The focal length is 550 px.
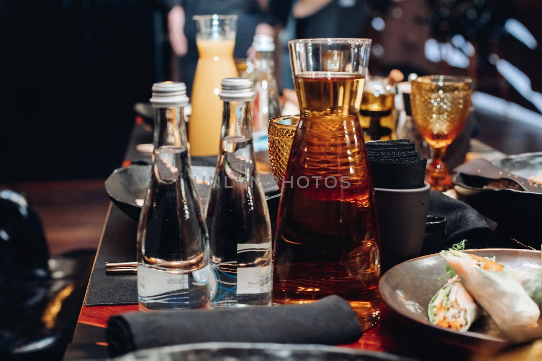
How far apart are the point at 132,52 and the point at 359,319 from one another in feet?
11.2

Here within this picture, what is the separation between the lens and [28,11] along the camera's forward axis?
338cm

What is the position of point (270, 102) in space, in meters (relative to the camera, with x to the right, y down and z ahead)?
(0.00, -0.18, 1.28)

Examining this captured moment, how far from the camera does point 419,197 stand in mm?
615

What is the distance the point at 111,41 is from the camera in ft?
11.8

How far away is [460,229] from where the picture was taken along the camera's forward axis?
73 cm

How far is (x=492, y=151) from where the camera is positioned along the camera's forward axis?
1.39 m

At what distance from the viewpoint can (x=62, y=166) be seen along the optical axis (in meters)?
3.68

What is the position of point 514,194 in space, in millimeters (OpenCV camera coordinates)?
(321, 18, 732)

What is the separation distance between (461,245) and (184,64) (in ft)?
8.90

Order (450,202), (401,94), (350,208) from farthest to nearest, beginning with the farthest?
(401,94) → (450,202) → (350,208)

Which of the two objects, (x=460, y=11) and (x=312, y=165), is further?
(x=460, y=11)

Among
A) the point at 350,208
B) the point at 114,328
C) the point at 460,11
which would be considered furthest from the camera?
the point at 460,11

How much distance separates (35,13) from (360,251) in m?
3.41

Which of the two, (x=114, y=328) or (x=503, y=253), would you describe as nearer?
(x=114, y=328)

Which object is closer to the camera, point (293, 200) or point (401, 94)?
point (293, 200)

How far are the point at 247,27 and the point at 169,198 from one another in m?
2.57

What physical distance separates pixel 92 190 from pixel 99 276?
10.1 feet

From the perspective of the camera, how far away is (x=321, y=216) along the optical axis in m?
0.55

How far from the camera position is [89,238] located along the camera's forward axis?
9.20 ft

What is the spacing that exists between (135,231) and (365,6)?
3966mm

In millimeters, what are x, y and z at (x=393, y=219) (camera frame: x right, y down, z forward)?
(137, 43, 621)

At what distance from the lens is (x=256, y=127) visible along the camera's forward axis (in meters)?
1.26
